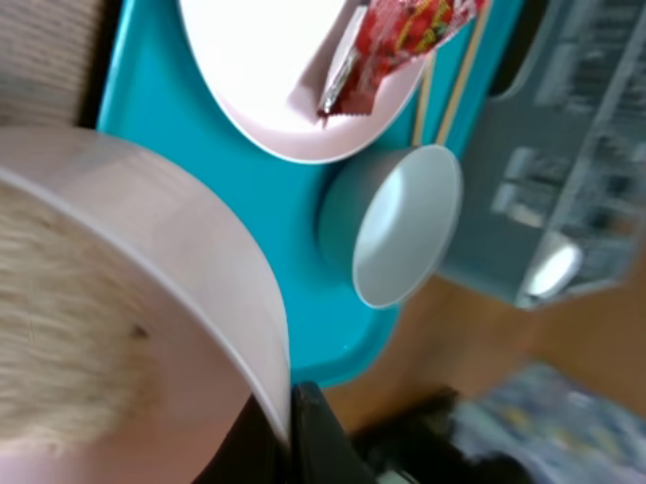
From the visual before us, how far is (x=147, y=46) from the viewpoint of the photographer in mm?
185

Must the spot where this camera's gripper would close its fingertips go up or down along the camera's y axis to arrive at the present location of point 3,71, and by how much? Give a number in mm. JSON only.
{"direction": "up", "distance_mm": 97}

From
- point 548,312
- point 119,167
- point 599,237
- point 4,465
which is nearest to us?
point 119,167

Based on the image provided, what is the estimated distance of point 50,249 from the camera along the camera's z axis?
9.4 centimetres

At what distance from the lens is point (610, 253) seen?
75.2 cm

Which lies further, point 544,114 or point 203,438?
point 544,114

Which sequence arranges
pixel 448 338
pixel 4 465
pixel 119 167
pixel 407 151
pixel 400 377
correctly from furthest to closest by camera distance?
pixel 448 338 → pixel 400 377 → pixel 407 151 → pixel 4 465 → pixel 119 167

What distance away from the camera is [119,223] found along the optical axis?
0.191 ft

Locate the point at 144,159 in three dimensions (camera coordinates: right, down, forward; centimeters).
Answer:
(-3.6, -1.7, 8.6)

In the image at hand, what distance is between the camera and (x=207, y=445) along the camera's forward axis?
0.114m

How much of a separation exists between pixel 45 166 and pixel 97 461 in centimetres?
9.5

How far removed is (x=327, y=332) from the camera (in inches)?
14.75

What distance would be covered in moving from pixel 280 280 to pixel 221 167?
10.0cm

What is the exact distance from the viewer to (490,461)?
480 mm

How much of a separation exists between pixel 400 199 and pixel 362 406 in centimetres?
24.6

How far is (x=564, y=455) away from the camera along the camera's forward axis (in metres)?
0.942

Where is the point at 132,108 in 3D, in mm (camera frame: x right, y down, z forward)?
(-86, -60, 190)

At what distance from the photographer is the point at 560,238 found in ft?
1.315

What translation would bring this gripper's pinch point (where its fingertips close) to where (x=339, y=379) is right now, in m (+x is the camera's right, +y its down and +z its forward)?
(0.023, 0.088, 0.293)

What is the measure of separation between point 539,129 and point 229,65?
27.6cm

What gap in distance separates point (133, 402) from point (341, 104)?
0.634ft

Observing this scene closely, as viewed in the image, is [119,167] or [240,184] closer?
[119,167]

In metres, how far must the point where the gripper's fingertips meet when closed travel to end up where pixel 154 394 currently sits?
0.045

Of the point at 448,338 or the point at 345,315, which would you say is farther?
the point at 448,338

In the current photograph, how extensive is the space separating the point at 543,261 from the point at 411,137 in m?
0.160

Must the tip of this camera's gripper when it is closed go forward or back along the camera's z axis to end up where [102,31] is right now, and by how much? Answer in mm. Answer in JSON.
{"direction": "forward", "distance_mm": 76}

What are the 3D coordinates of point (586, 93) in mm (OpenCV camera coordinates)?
(204, -116, 356)
